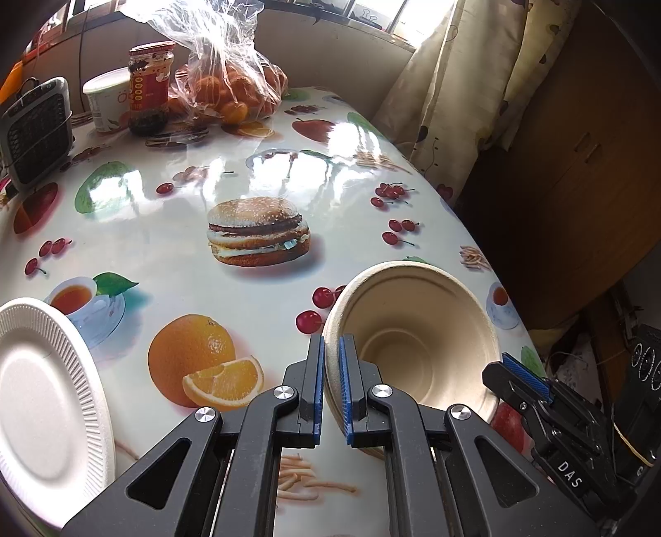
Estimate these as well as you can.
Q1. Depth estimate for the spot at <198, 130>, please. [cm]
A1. 27.7 centimetres

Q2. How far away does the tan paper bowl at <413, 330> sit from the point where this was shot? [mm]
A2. 185 millimetres

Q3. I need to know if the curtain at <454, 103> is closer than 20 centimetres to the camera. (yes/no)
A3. no

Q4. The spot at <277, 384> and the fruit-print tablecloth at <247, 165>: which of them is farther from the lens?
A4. the fruit-print tablecloth at <247, 165>

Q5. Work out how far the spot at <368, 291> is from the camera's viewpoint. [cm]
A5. 15.8 centimetres

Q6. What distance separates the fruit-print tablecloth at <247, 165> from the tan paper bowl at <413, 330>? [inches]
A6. 9.7 inches

